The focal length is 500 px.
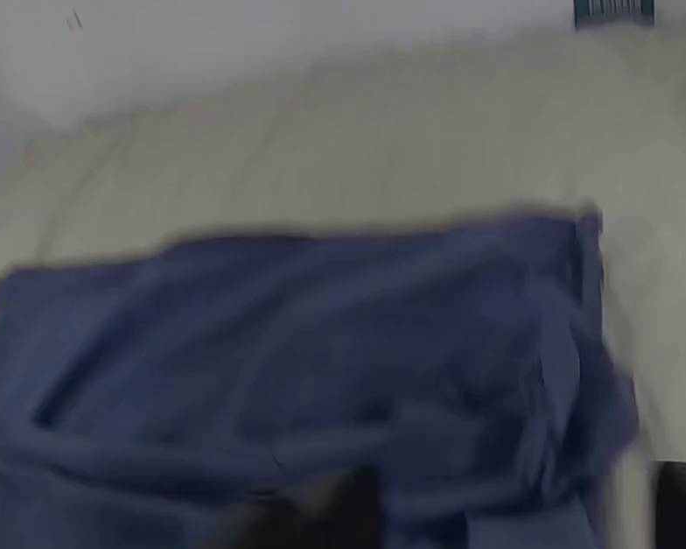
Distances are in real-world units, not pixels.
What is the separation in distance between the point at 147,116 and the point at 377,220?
75.8 cm

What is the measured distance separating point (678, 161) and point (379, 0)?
800 millimetres

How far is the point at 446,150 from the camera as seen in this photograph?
47.1 centimetres

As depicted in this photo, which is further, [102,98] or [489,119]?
[102,98]

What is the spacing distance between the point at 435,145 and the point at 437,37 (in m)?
0.614

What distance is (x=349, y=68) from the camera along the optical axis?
81.9cm

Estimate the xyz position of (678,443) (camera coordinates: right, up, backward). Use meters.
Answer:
(0.155, -0.086, -0.192)

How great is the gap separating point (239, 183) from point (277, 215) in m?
0.111

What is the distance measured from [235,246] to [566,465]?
0.959ft

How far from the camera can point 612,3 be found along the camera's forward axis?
81.8cm

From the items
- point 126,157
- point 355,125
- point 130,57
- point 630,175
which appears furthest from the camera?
point 130,57

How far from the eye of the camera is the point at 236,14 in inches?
40.44

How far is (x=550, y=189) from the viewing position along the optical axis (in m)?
0.368

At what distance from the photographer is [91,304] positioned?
1.456ft

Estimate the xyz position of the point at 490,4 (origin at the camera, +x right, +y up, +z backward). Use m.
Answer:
(0.269, 0.558, -0.895)

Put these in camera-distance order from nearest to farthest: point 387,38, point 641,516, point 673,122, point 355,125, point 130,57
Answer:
1. point 641,516
2. point 673,122
3. point 355,125
4. point 387,38
5. point 130,57

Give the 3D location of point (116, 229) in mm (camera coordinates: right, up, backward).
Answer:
(-269, 47, -560)

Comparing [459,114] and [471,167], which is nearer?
[471,167]

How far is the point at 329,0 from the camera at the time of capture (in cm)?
96.7

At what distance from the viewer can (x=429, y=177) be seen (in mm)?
439

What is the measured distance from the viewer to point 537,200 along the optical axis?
0.361 metres

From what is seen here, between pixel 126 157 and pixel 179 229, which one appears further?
pixel 126 157

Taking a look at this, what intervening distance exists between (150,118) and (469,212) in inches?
31.03
